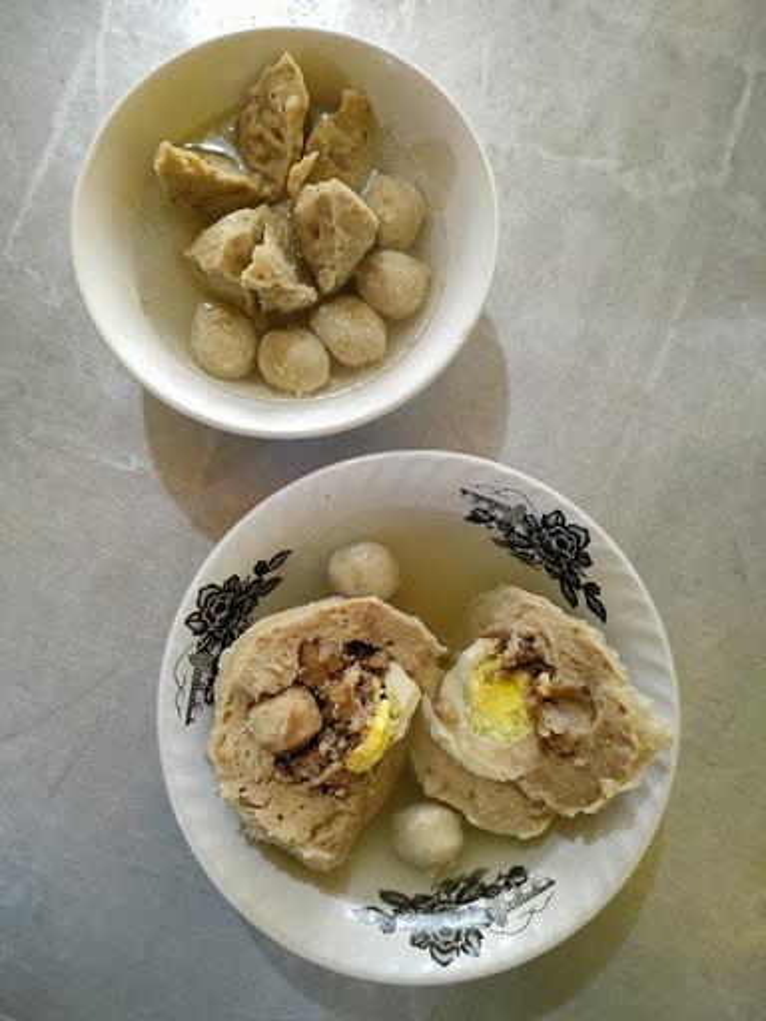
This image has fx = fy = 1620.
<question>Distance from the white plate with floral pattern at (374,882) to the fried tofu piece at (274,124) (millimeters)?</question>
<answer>Around 282 mm, point to point.</answer>
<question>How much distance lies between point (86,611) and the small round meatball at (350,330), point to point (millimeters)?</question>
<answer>Estimated: 153 mm.</answer>
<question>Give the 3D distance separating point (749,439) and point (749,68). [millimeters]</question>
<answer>The distance is about 152 mm.</answer>
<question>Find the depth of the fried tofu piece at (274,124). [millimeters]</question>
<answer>It's 595 mm away.</answer>
